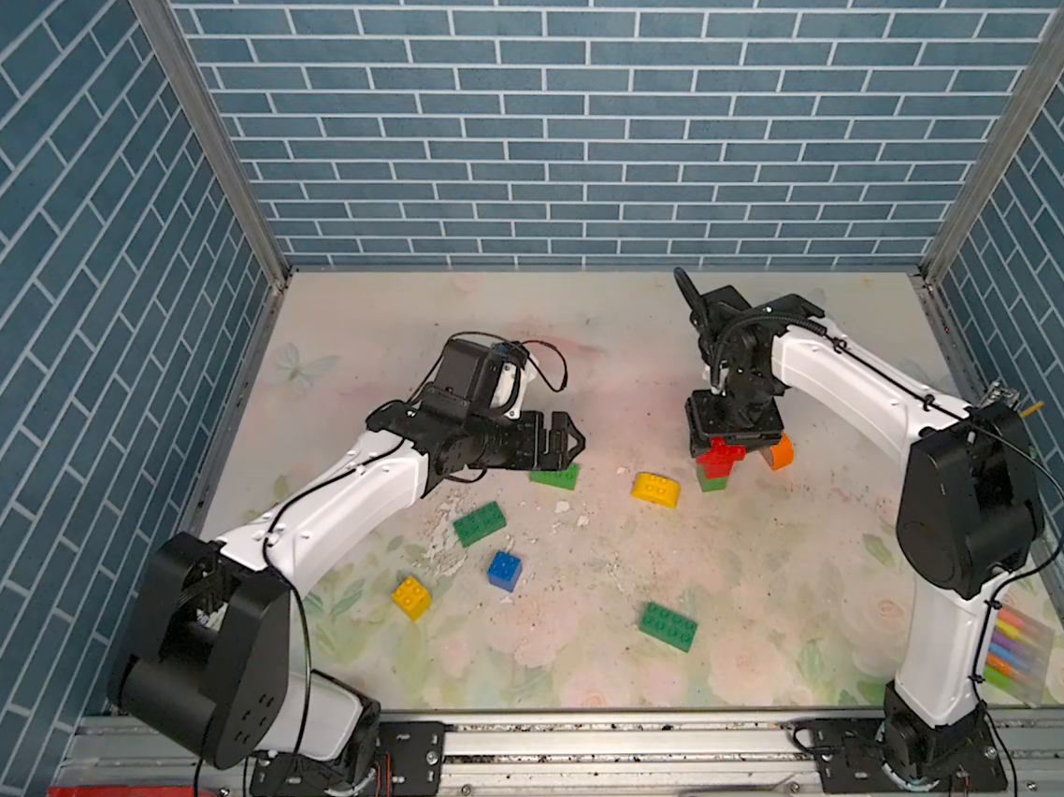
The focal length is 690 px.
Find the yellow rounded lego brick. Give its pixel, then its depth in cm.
(649, 486), 95.0 cm
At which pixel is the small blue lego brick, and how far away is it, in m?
(505, 570), 0.856 m
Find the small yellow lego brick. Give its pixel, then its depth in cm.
(415, 600), 83.3 cm
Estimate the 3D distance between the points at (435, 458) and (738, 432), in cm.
37.4
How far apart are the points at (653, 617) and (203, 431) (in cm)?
71.8
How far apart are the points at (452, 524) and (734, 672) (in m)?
0.40
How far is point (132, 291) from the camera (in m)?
0.87
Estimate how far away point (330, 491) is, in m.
0.53
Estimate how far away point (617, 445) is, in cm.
101.3
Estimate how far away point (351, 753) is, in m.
0.65
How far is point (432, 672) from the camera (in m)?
0.82
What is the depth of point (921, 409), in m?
0.55
